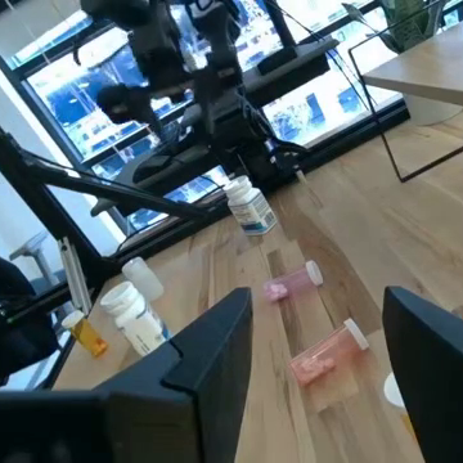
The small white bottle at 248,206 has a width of 1.9 inches.
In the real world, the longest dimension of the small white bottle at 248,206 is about 3.5 inches.
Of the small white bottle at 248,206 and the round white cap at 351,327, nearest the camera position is the round white cap.
